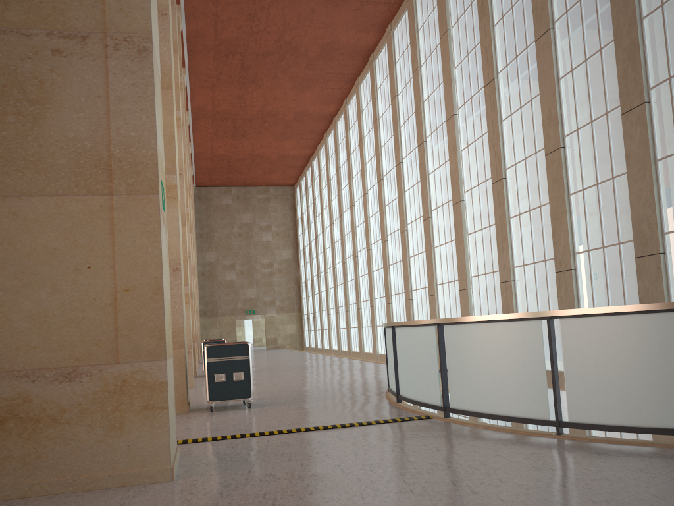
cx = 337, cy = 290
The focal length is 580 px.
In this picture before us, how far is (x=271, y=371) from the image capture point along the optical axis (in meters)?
26.1

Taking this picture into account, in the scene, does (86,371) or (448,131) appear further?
(448,131)

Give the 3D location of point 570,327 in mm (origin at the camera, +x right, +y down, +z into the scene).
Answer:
(3245, 506, 8077)

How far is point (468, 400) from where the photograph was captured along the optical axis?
968 centimetres

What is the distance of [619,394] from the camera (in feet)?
25.0

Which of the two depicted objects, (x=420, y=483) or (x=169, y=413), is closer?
(x=420, y=483)

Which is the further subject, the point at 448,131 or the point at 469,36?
the point at 448,131

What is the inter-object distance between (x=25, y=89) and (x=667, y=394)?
874 centimetres

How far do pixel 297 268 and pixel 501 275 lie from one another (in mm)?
43411

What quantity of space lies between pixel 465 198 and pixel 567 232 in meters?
6.91

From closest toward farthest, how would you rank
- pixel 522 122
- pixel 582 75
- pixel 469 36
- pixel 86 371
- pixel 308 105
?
1. pixel 86 371
2. pixel 582 75
3. pixel 522 122
4. pixel 469 36
5. pixel 308 105

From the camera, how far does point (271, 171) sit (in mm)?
56689

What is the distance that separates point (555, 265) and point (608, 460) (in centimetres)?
1121

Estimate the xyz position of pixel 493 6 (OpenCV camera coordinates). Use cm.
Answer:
(543, -982, 2013)

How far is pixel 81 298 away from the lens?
7.03 metres

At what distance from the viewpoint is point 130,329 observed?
279 inches

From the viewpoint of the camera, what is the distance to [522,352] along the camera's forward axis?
8.67m

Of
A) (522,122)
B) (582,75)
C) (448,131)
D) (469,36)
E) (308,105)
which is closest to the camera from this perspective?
(582,75)

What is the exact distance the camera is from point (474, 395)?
9.54 m

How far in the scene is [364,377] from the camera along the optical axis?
19653 millimetres

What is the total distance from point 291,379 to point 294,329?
40.9 metres

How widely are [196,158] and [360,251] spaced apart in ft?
68.1

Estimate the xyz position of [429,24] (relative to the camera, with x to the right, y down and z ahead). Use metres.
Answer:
(4.07, -11.71, 25.61)
